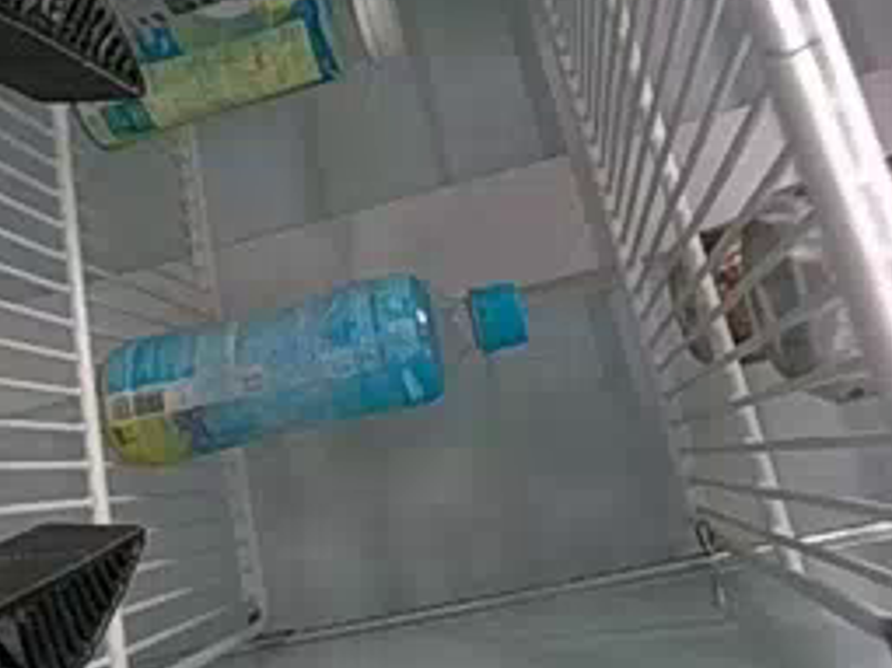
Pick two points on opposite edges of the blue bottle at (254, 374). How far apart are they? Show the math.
Actual size ≈ 20.0 cm
Edge pixels: (106, 410), (521, 312)
Apparent size = sqrt((521 - 106)^2 + (410 - 312)^2) = 426 px
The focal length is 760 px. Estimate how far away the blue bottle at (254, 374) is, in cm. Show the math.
Distance from the camera = focal length * actual size / apparent size = 760 * 20.0 / 426 = 35.7 cm
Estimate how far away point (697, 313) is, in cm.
32.6
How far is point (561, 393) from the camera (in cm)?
50.5
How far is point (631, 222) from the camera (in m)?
0.452
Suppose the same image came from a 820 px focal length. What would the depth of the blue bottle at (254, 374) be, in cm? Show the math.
Distance from the camera = focal length * actual size / apparent size = 820 * 20.0 / 426 = 38.5 cm
